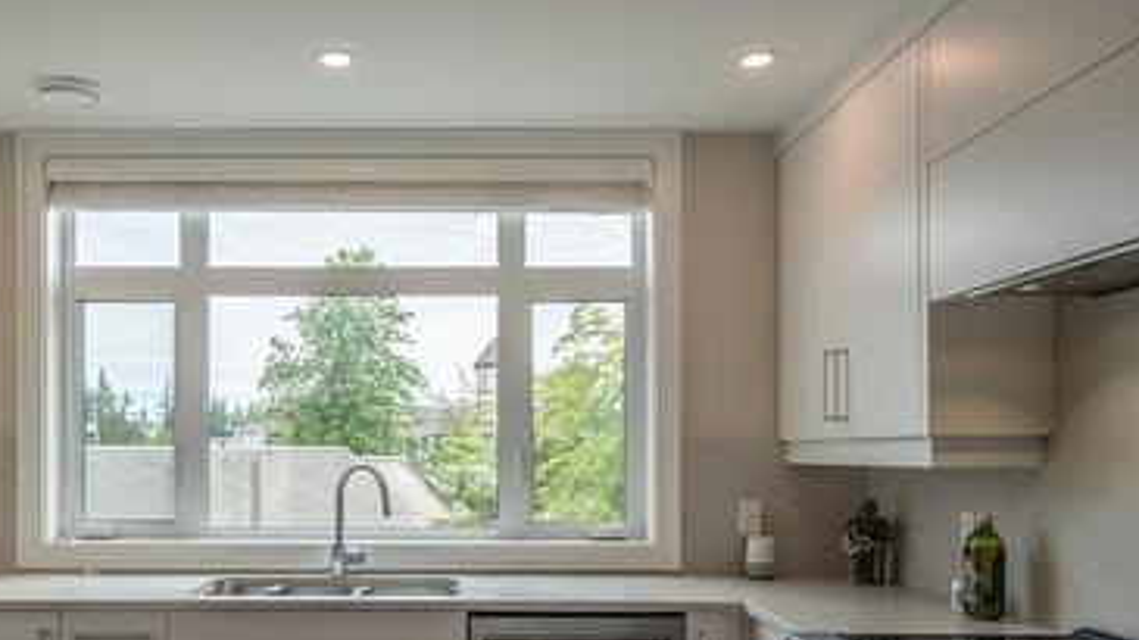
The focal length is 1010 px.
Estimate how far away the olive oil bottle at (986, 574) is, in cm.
249.2
